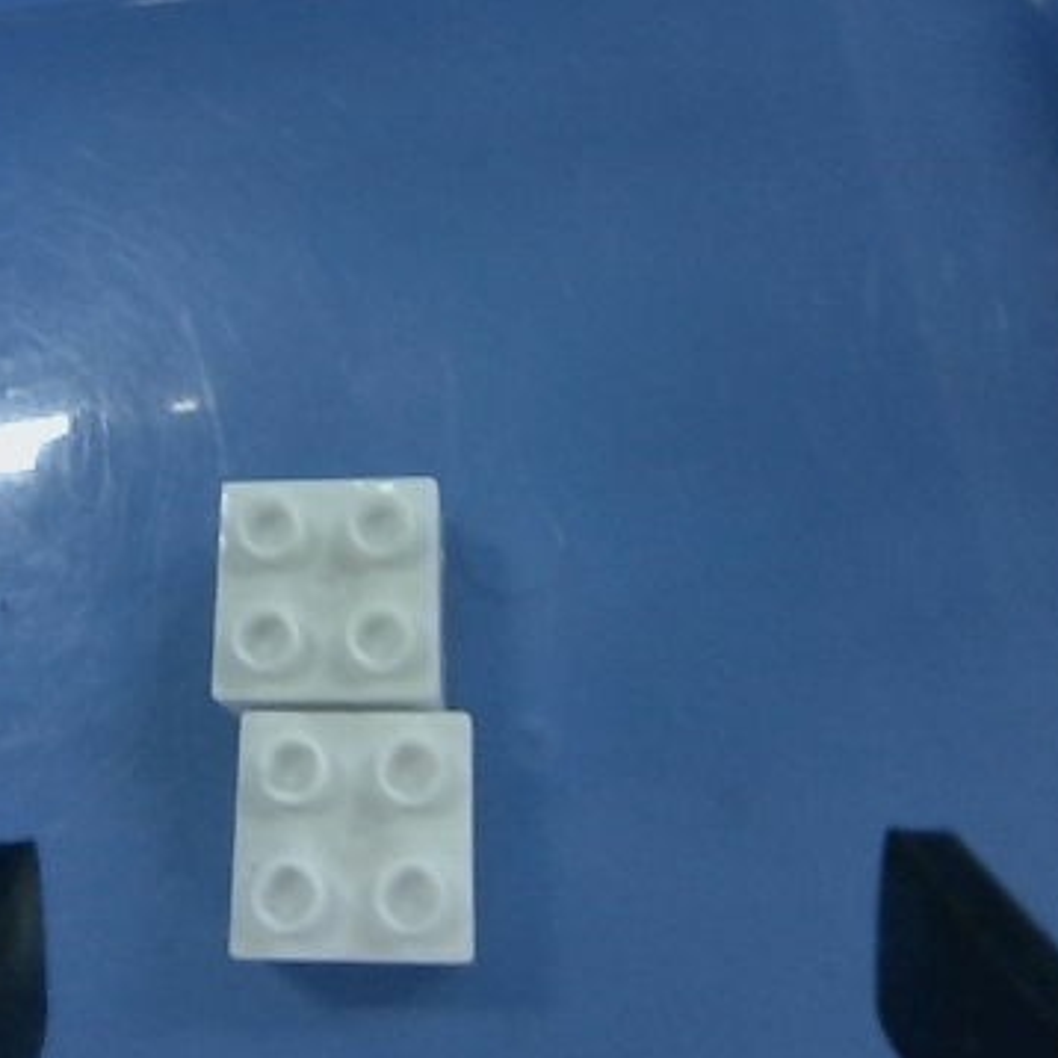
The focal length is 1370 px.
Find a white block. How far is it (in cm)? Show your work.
Position in the image: (350, 796)
Edge pixels: (353, 713), (353, 958)
Span in pixels = 958 - 713 = 245 px
True span ≈ 3.1 cm
Depth = focal length · true span / span in pixels = 1370 · 3.1 / 245 = 17.3 cm
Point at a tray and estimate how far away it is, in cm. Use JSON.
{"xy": [716, 137], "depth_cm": 23.8}
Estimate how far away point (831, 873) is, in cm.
19.4
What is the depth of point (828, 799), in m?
0.197
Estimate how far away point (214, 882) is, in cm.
20.1
